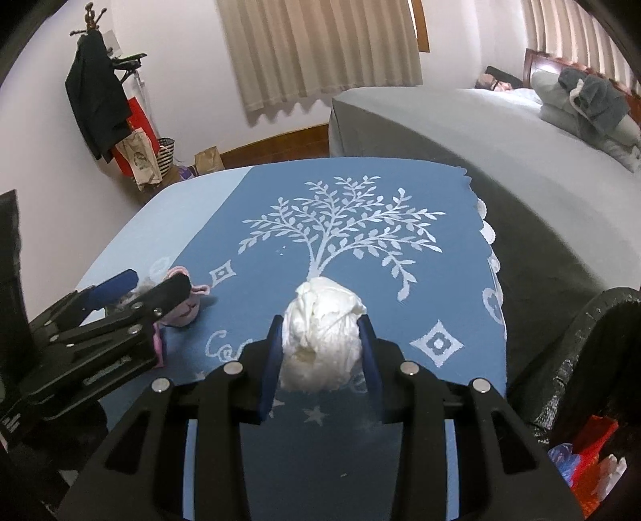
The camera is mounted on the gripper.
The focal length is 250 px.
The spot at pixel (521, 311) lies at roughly 37.0 centimeters from the camera.
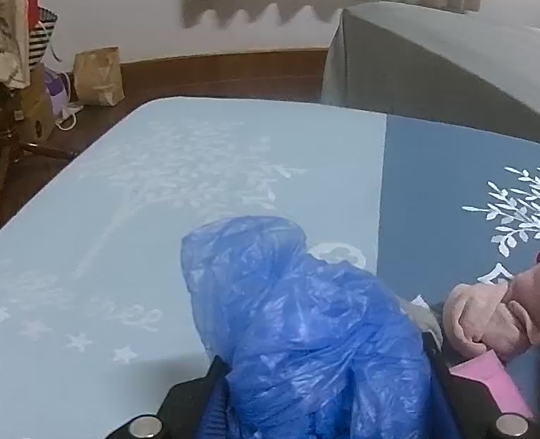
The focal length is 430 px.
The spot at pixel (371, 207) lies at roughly 30.2 centimeters from the camera.
